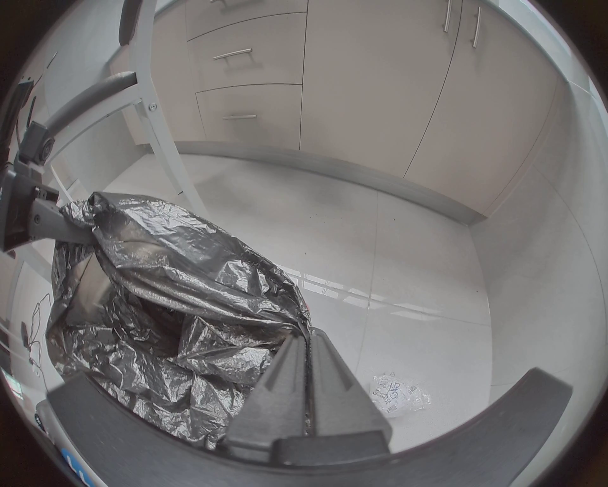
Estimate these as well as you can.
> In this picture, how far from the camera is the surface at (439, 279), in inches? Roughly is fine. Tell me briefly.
From the viewpoint of this photo, the surface at (439, 279) is 16 in away.
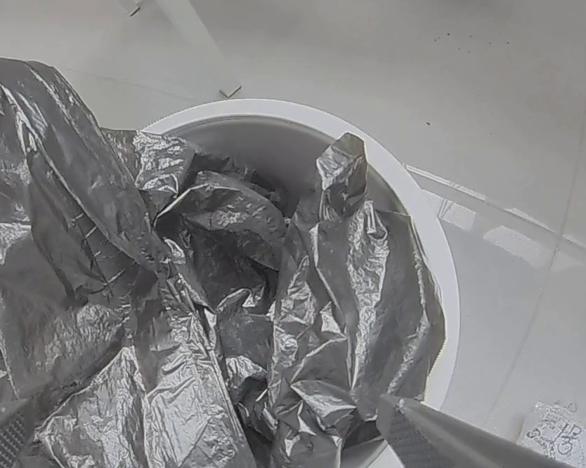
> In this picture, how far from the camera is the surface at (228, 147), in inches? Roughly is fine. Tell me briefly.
From the viewpoint of this photo, the surface at (228, 147) is 9 in away.
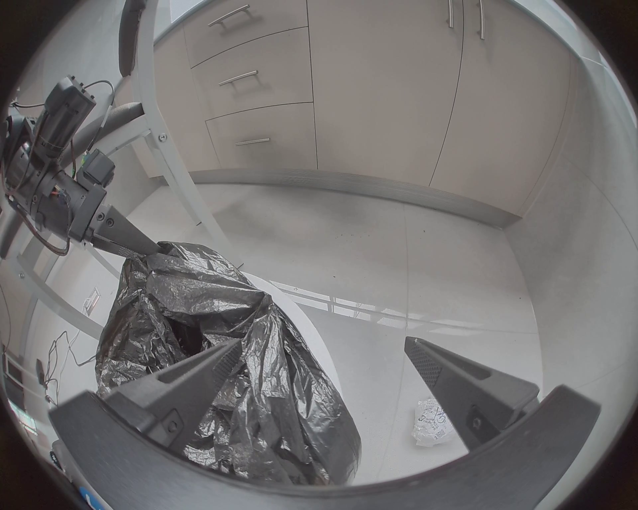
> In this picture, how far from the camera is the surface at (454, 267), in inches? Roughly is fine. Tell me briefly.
From the viewpoint of this photo, the surface at (454, 267) is 16 in away.
